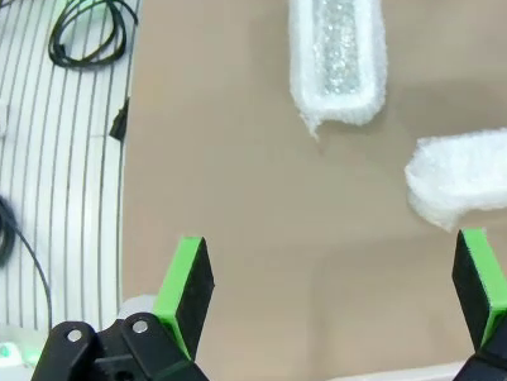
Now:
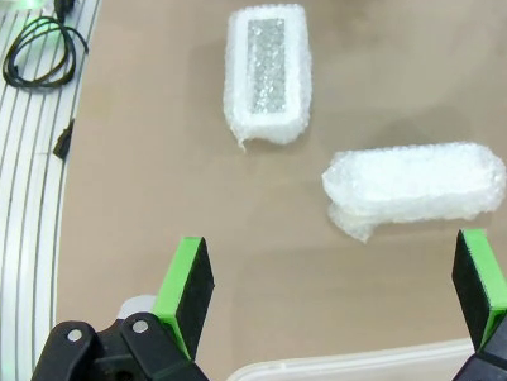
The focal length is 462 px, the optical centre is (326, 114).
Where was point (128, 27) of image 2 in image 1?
out of view
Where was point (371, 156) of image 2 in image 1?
[459, 143]
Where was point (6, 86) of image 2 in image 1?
[54, 67]
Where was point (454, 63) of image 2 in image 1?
out of view
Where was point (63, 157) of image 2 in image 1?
[121, 139]
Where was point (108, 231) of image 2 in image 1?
[172, 227]
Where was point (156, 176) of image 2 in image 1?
[220, 165]
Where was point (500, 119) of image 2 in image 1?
out of view
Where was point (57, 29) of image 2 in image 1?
[102, 2]
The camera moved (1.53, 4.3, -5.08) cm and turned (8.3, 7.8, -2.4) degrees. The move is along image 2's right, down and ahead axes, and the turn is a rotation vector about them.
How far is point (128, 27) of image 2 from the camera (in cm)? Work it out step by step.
In image 1: out of view, so can't triangulate
Depth ≈ 56.6 cm
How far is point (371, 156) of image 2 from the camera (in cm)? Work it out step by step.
In image 1: (459, 143)
Lens distortion: small
Without the rotation = (459, 143) rotated by (-8.3, -7.8, 2.4) degrees = (392, 214)
Parallax in y = 214 - 156 = 58 px
Pixels from centre = 214 - 114 = 100 px
Depth = (focal length * move down - pixels from centre * move ahead) / parallax = (462 * 4.3 - 100 * (-5.08)) / 58 = (1986.6 - (-508)) / 58 = 2494.6 / 58 = 43.0 cm
